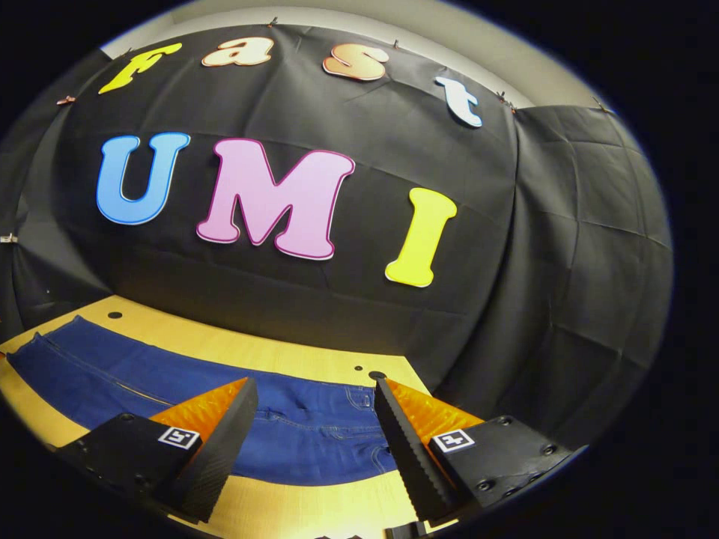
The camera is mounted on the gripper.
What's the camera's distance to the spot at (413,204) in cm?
Approximately 59.8 centimeters
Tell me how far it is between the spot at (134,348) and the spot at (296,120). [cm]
Approximately 71.8 centimeters
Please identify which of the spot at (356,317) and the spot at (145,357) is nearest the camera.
The spot at (145,357)
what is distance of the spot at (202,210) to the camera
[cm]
Approximately 46.8 centimeters
